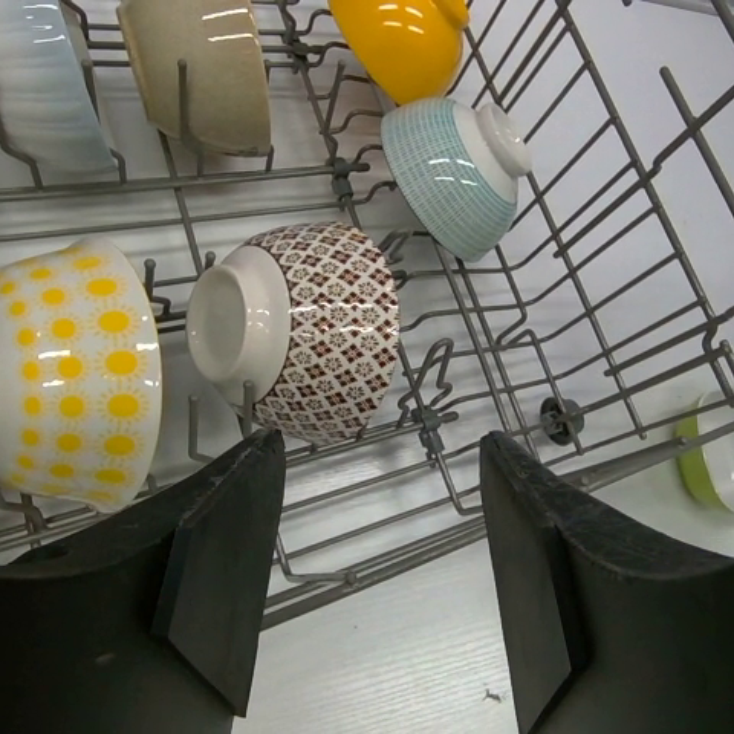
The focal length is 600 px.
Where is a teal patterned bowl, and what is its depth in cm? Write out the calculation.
Pixel: (459, 161)
Edges: (420, 101), (505, 233)
Size in the image = √((505 − 420)² + (233 − 101)²) = 157 px
Actual size ≈ 9.6 cm
Distance from the camera = focal length × actual size / size in the image = 600 × 9.6 / 157 = 36.7 cm
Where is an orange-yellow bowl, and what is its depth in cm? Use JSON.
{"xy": [405, 42], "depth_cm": 37.6}
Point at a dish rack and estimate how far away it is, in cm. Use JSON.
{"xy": [517, 358], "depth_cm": 45.8}
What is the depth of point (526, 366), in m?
0.461
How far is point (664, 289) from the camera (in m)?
0.548
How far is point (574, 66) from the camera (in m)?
0.595
